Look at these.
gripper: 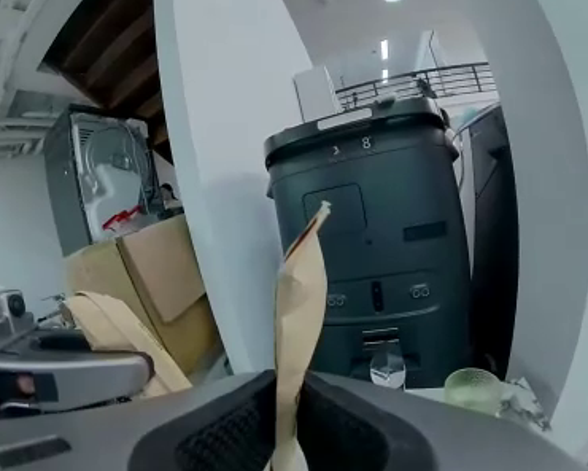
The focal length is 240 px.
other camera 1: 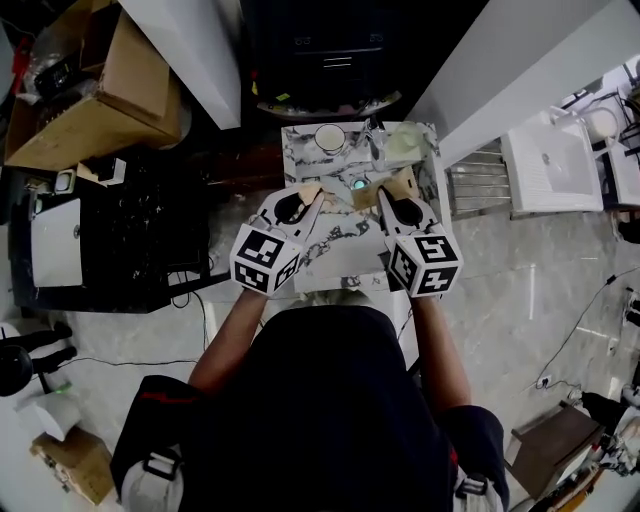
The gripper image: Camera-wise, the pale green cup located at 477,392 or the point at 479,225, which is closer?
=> The pale green cup located at 477,392
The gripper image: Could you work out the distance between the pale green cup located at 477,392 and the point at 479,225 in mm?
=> 780 millimetres
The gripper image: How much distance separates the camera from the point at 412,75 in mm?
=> 4424 millimetres
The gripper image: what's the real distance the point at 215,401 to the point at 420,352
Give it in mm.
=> 724 millimetres
